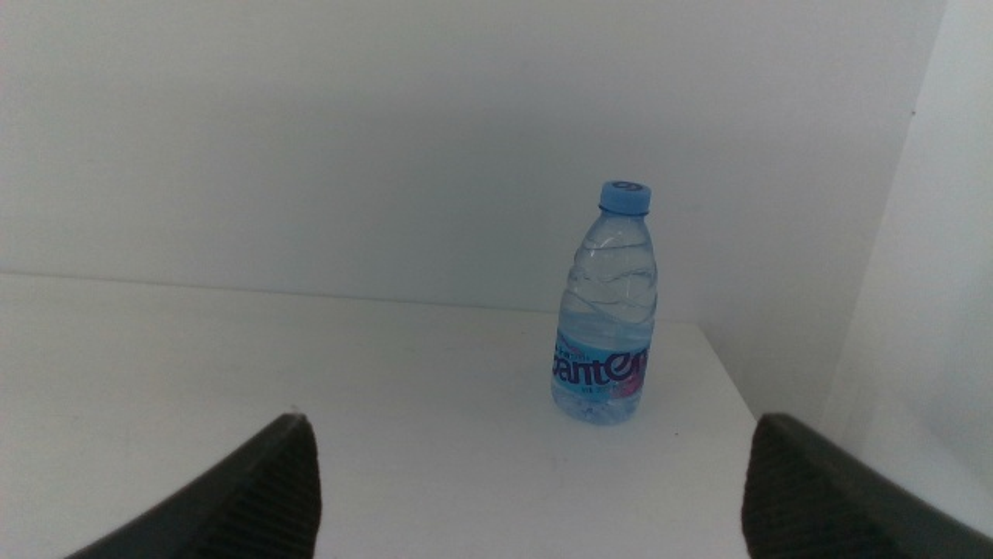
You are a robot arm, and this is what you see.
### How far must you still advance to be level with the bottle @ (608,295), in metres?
The bottle @ (608,295) is 0.310m ahead.

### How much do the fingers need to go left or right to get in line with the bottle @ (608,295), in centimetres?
Approximately 6.3cm right.

